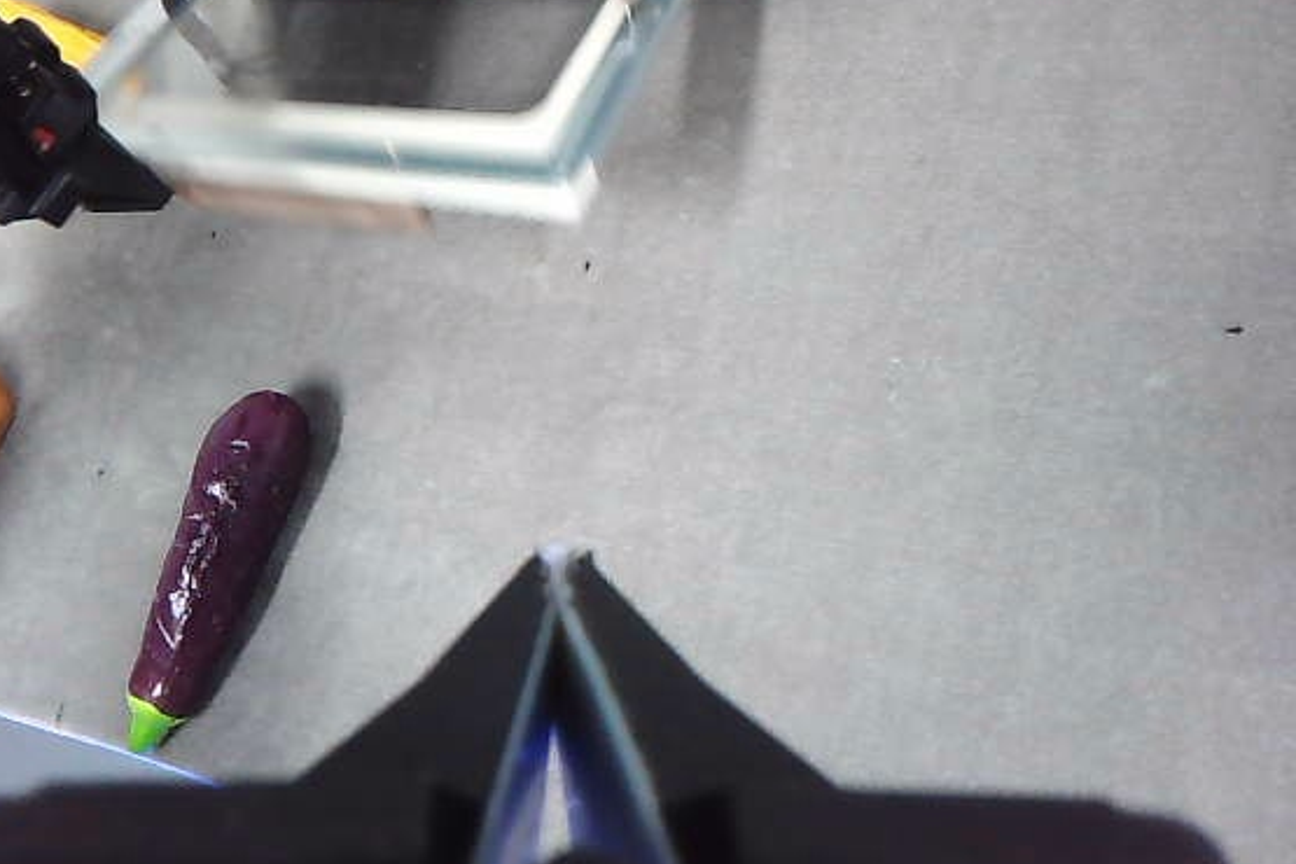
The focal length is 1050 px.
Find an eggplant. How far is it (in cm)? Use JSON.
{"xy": [255, 449], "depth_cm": 46.8}
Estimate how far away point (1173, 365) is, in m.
0.374
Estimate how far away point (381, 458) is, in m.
0.483
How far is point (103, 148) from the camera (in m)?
0.450
